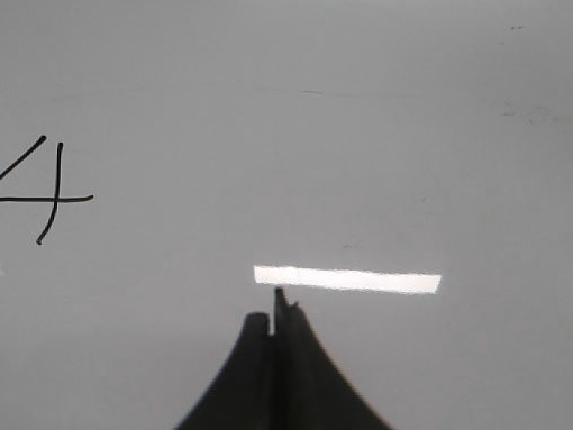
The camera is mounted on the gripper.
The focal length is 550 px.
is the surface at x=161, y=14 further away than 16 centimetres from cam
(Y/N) Y
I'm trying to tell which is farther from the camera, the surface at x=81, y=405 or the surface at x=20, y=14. the surface at x=20, y=14
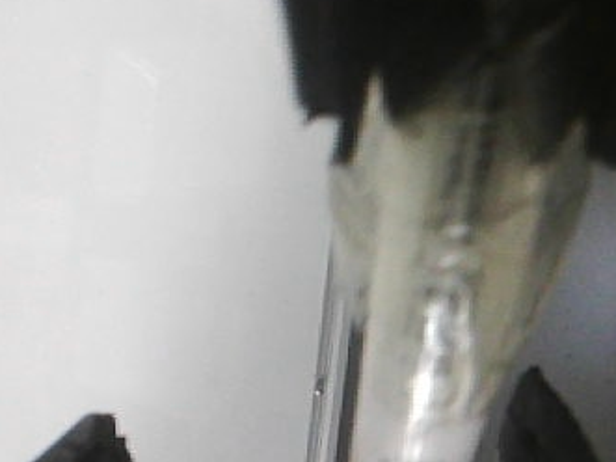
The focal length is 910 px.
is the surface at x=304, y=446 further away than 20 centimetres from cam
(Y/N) Y
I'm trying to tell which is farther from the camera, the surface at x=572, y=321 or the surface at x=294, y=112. the surface at x=572, y=321
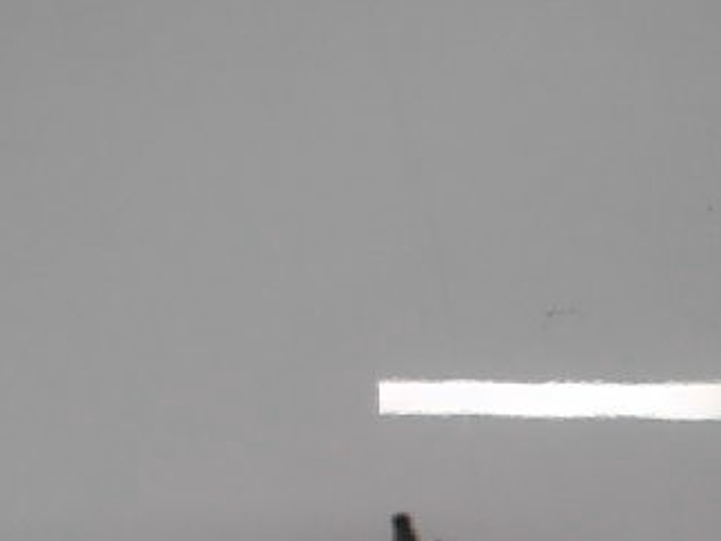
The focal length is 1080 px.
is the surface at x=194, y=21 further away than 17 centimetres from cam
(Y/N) Y
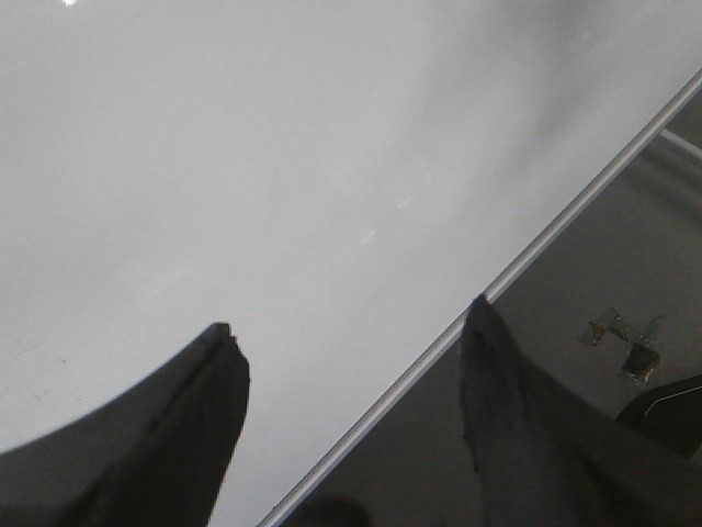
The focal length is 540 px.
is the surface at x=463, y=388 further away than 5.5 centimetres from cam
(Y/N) Y
